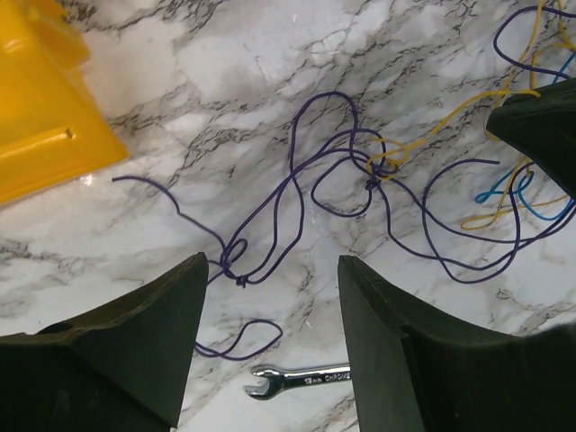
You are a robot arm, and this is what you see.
Would you say the small silver wrench at (281, 380) is closer to the viewer than the yellow bin at (57, 139), or farther from the viewer?
farther
right or left: which way should the yellow bin at (57, 139) be moved, in this photo, to come into line with the gripper?
right
Which way, up or down in the image, would the small silver wrench at (281, 380) have to slide to end up at the yellow bin at (57, 139)?
up
Given that the small silver wrench at (281, 380) won't move, must the yellow bin at (57, 139) go left or right to reach it?
right
